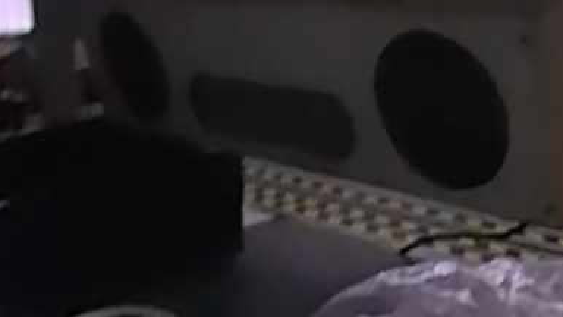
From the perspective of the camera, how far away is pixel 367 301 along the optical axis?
727 mm

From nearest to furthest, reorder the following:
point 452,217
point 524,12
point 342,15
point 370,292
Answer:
point 524,12 → point 370,292 → point 342,15 → point 452,217

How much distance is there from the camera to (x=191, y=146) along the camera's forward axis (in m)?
1.104

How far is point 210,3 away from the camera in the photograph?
79.7cm

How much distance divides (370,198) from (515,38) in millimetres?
595

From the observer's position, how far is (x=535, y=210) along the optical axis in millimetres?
678

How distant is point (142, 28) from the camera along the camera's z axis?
1117mm

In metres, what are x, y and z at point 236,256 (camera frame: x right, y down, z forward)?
(-0.051, 0.111, 1.141)

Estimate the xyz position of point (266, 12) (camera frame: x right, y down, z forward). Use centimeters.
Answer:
(-1.2, -11.5, 80.2)

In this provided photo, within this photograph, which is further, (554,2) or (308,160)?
(308,160)

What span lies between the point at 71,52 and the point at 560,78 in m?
0.935

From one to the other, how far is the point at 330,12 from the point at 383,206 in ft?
1.354

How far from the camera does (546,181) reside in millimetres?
670

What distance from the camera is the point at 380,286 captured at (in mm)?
731

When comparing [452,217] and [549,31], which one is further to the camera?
[452,217]

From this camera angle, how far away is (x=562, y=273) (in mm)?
731

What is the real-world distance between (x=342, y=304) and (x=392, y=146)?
13.0 cm

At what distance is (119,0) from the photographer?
1.022 meters

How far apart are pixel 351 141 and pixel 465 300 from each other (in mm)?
173

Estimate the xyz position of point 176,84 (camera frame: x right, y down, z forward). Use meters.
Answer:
(-0.106, -0.075, 1.019)

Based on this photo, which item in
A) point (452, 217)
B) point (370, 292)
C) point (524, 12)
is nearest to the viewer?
point (524, 12)

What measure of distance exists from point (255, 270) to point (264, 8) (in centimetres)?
42.4
